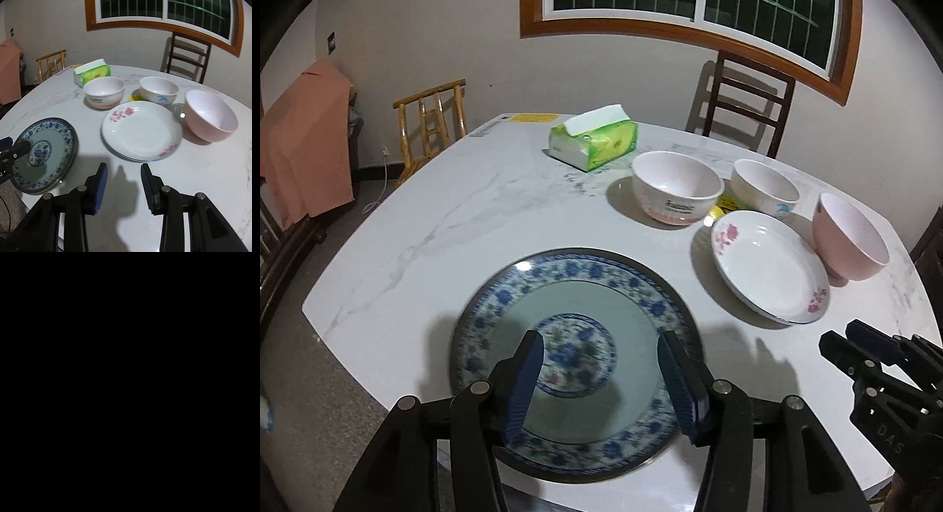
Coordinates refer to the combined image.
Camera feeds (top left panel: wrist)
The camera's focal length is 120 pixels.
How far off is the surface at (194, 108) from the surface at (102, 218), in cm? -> I get 32.5 centimeters.
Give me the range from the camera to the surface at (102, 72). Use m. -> The surface at (102, 72) sits about 0.435 meters away.
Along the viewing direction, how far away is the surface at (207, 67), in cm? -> 83.2 centimeters.
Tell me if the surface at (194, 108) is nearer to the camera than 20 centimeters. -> No
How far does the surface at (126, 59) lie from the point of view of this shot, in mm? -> 1072 millimeters.
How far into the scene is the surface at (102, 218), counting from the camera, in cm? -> Its depth is about 14.0 centimeters.
